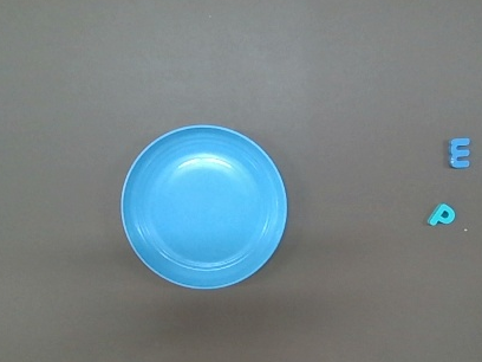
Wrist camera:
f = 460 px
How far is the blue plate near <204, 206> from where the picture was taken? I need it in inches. 22.3 in
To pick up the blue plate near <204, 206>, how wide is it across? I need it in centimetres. 19.9 cm
